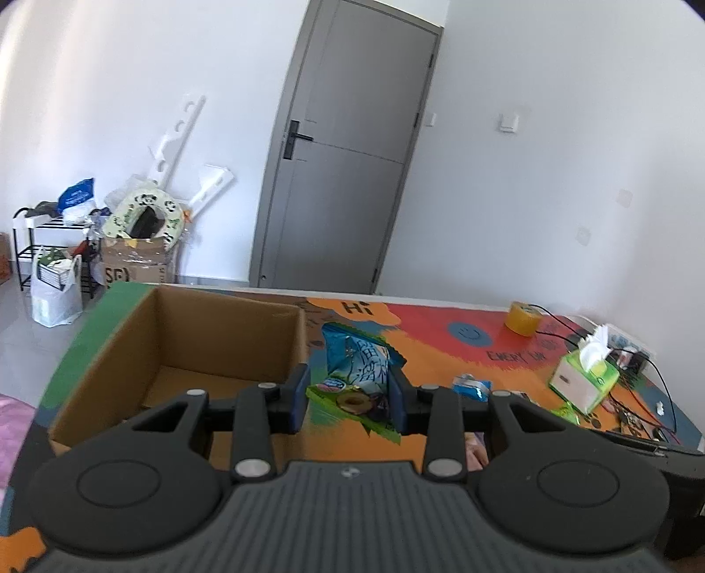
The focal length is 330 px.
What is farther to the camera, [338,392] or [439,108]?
[439,108]

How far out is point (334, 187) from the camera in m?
1.91

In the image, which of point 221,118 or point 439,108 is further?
point 439,108

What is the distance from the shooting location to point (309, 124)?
168.7 centimetres

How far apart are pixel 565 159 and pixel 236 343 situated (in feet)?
3.90

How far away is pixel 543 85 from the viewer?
0.96m

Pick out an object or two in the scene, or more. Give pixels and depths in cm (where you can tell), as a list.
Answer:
- grey door (347, 146): 181.5 cm
- black rack (31, 251)
- box (185, 352): 31.3 cm
- cardboard carton (131, 264): 139.5 cm
- blue-green snack bag (359, 375): 14.7 cm

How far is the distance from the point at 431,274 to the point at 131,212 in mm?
1549

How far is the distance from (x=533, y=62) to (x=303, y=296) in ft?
4.52

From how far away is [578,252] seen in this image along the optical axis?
88.7cm

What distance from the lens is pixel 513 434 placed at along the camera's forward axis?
71 millimetres

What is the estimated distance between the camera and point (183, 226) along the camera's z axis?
4.754 feet

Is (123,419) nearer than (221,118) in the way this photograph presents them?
Yes

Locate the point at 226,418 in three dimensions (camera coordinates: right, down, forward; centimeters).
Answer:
(-3.8, 3.8, 9.2)

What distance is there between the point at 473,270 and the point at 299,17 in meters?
1.69

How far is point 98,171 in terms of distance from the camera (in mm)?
1380

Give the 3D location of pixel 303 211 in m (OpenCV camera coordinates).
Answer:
(-0.279, -0.497, 1.913)

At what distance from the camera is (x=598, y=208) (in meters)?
0.80
